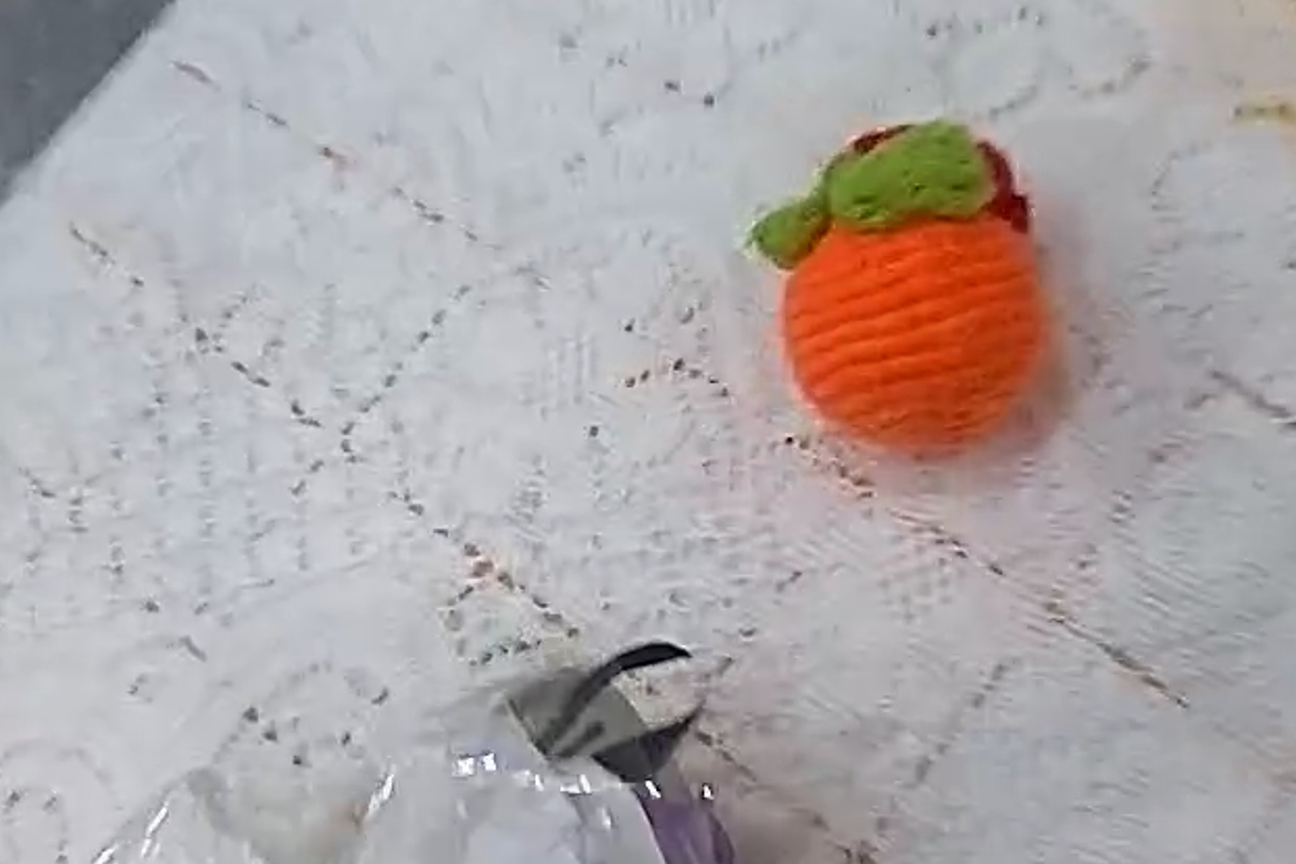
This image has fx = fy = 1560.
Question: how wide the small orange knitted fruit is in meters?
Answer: Roughly 0.037m

